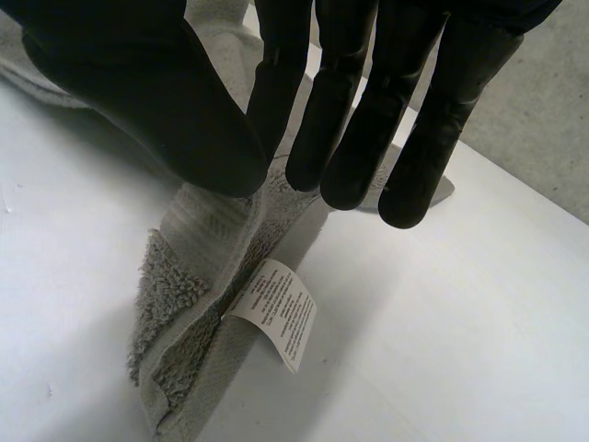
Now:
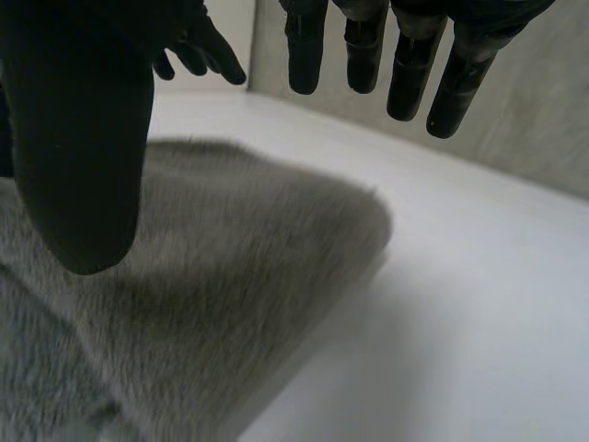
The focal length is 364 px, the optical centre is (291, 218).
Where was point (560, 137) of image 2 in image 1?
[549, 99]
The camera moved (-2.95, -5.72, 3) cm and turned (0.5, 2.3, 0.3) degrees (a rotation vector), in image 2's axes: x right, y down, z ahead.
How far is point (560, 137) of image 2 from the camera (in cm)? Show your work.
Same point in image 1: (549, 99)
Lens distortion: small
Corrected for the turn = (549, 99) rotated by (-0.5, -2.3, -0.3) degrees = (526, 104)
Parallax in x = 526 - 560 = -34 px
Pixels from centre = 526 - 291 = 235 px
Depth = (focal length · move right - pixels from centre · move ahead) / parallax = (364 · (-2.95) - 235 · 3) / (-34) = (-1073.8 - 705) / (-34) = -1778.8 / (-34) = 52.3 cm
